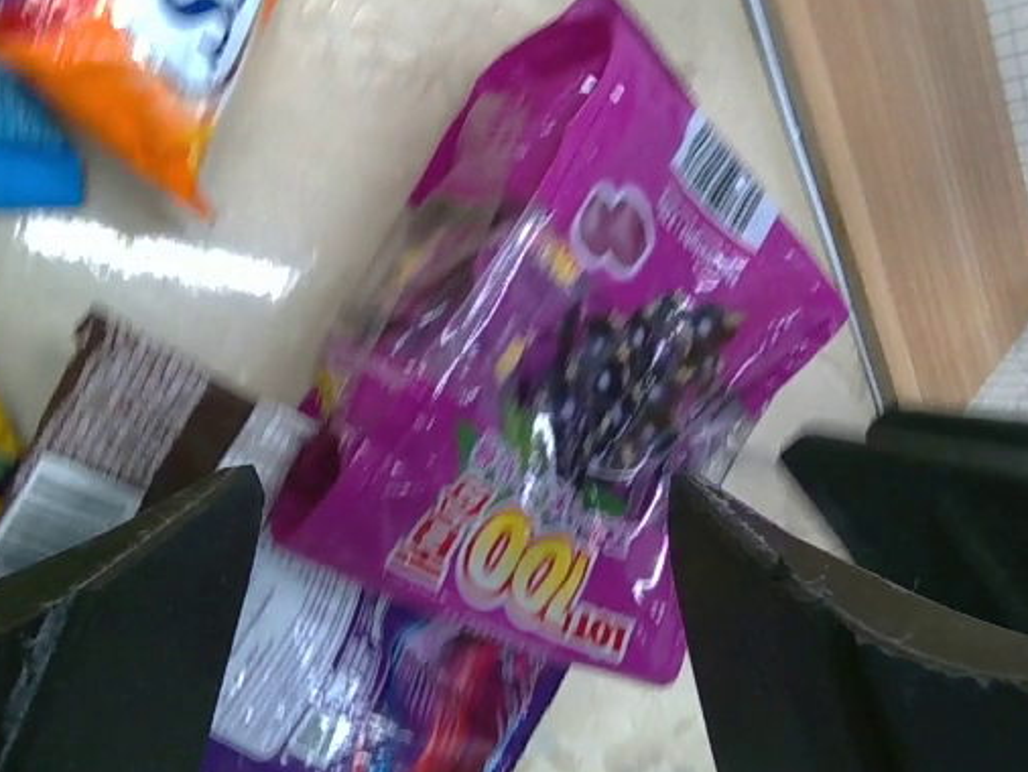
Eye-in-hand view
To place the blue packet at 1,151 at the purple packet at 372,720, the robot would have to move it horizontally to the right in the image.
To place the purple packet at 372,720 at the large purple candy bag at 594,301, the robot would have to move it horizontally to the right in the image.
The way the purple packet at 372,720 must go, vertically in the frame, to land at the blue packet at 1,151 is up.
